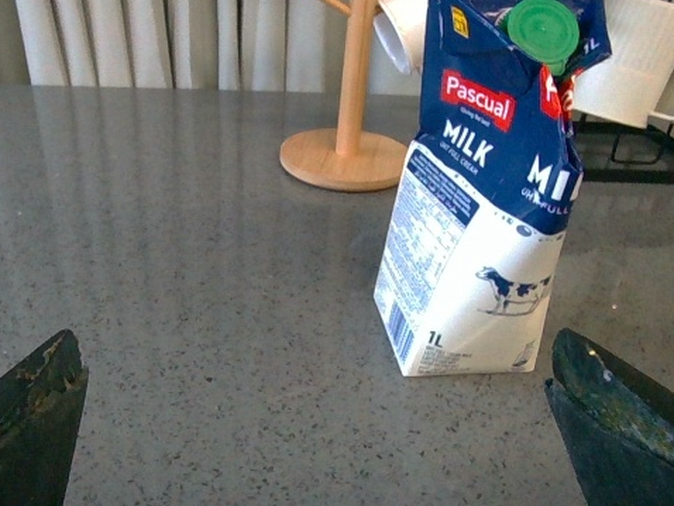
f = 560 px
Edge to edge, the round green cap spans 3.0 centimeters.
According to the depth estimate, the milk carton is 25.1 centimeters from the camera.
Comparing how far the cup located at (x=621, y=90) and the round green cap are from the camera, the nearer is the round green cap.
